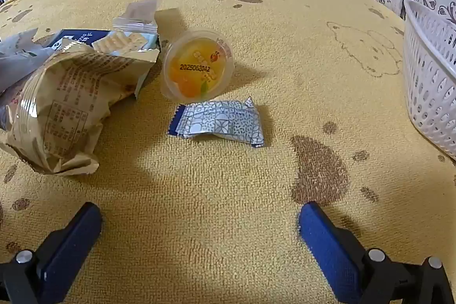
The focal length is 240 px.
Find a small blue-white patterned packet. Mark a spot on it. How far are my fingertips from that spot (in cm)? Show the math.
Where the fingertips would meet: pixel (200, 203), depth ≈ 12.9 cm
Small blue-white patterned packet: pixel (230, 119), depth ≈ 12.6 cm
Ahead = object depth - fingertip depth = 12.6 - 12.9 = -0.3 cm
Right of the fingertips ≈ 1.6 cm
Down from the fingertips ≈ -4.6 cm
Total distance = sqrt(ahead^2 + right^2 + down^2) = sqrt((-0.3)^2 + 1.6^2 + (-4.6)^2) = 4.9 cm
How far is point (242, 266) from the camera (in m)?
0.096
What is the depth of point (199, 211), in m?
0.112
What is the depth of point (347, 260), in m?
0.062
